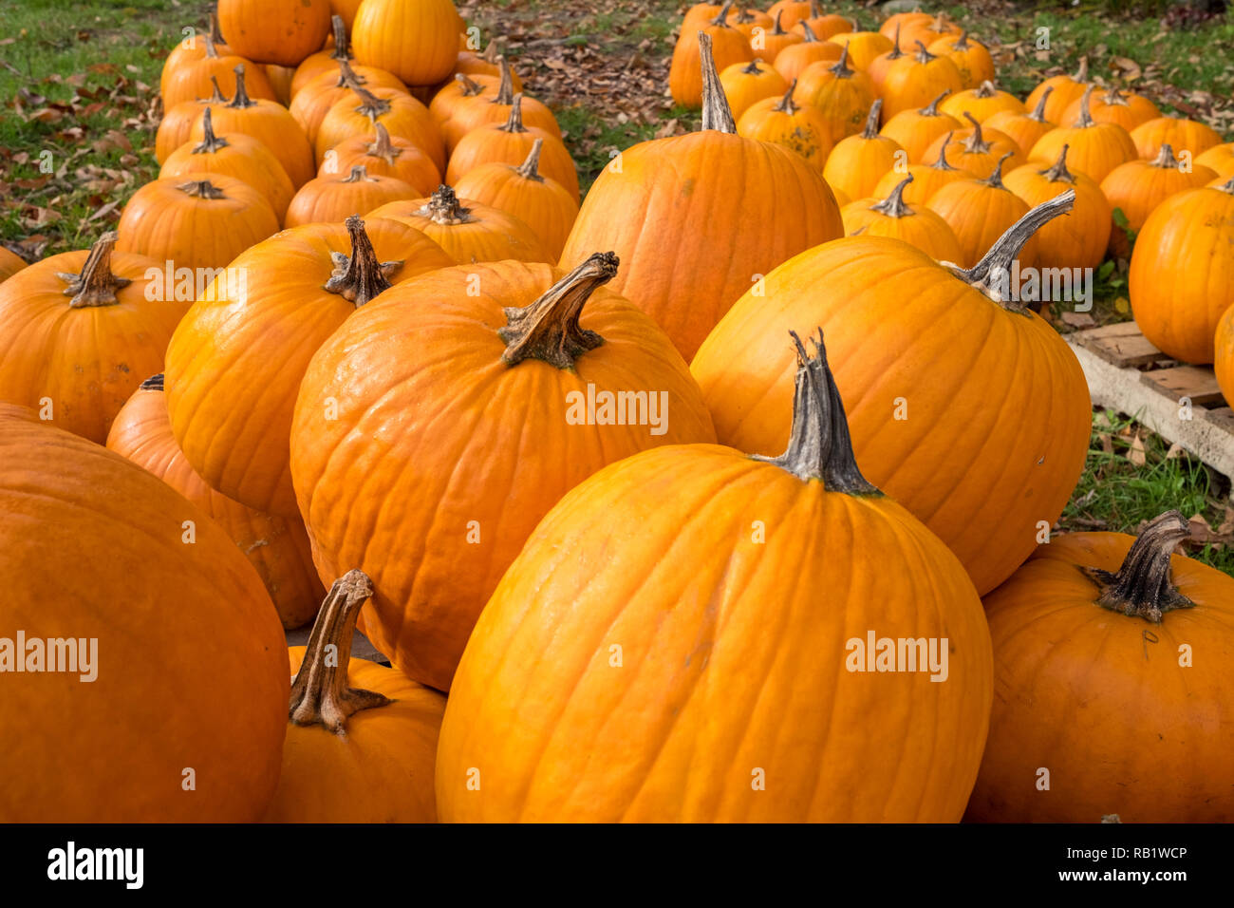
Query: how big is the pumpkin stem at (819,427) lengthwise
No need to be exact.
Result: 10 cm.
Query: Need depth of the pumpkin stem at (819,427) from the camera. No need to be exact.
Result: 88 cm.
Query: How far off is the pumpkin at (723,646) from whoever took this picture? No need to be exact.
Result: 82 cm.
